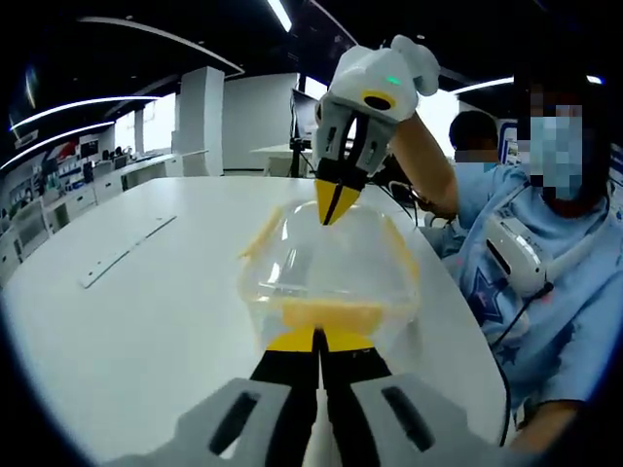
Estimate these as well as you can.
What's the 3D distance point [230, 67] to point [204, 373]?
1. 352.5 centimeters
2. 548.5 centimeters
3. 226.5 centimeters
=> 2
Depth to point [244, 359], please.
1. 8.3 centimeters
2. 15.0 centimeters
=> 2
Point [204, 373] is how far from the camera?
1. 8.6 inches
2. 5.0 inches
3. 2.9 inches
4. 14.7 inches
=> 2
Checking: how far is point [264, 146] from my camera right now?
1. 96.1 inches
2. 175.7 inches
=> 2
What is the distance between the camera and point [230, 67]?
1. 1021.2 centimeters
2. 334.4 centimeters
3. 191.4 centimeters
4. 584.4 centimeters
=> 2
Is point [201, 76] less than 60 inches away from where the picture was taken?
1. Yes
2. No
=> 2
